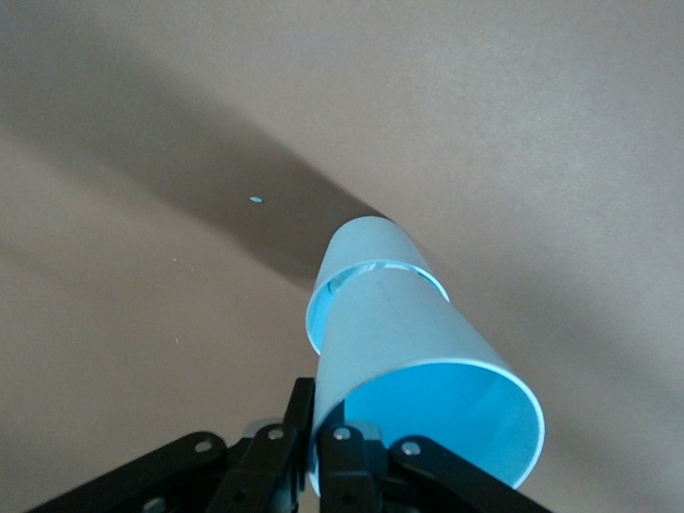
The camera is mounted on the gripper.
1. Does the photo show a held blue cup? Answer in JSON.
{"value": true}
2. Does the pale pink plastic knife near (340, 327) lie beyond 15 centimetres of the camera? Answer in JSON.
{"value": null}
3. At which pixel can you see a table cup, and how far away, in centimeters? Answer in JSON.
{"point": [357, 266], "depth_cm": 21.3}
